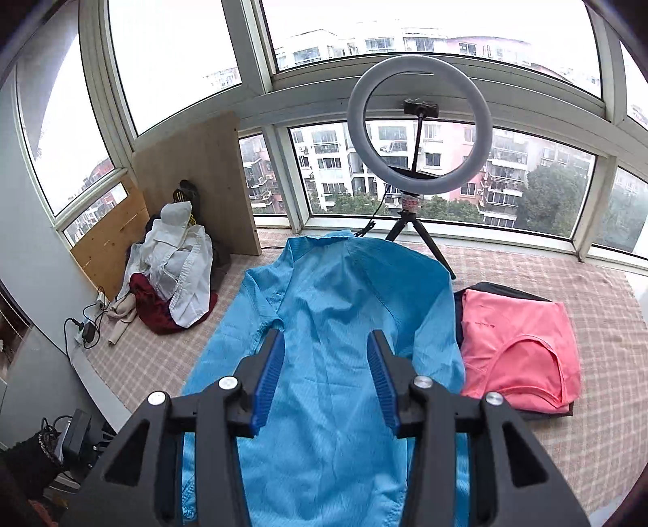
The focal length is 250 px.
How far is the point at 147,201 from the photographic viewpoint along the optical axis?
0.801 m

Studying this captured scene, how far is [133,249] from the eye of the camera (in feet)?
2.251

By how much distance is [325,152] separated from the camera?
58.7 cm

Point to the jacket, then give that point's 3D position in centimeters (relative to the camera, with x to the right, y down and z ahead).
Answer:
(340, 324), at (2.7, 9.7, 43.3)

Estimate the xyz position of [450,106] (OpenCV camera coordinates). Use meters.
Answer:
(0.223, -0.291, 0.331)

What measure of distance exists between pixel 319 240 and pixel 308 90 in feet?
1.110

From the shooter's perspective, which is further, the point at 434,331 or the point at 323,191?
the point at 323,191

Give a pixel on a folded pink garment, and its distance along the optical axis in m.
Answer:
(522,348), 0.259 m

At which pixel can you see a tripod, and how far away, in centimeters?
(408, 217), 43.4 centimeters

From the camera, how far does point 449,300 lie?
1.073 ft

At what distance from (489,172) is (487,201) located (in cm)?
7.7

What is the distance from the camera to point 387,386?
8.1 cm

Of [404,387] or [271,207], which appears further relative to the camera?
[271,207]

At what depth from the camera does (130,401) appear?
389 mm

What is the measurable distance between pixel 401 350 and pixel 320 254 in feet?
0.925

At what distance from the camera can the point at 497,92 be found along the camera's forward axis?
0.288 metres

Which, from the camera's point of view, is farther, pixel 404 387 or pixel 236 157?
pixel 236 157

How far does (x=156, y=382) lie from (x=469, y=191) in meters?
0.869

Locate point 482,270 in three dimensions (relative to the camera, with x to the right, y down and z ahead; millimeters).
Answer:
(342, 1, 461)

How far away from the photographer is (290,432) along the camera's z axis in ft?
0.981
